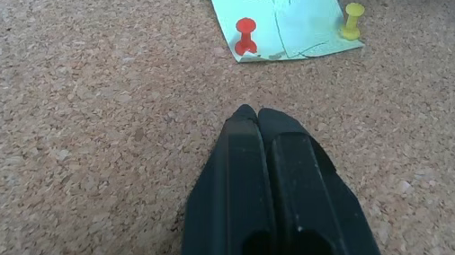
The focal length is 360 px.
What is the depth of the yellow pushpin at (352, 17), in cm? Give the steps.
Physical size ≈ 1.4 cm
Opposite edges: (348, 40), (355, 3)
Size in the image = √((355 − 348)² + (40 − 3)²) = 38 px
Depth = focal length × physical size ÷ size in the image = 360 × 1.4 ÷ 38 = 13.3 cm
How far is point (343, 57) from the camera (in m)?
0.133
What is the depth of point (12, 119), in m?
0.103
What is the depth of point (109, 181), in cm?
9.3
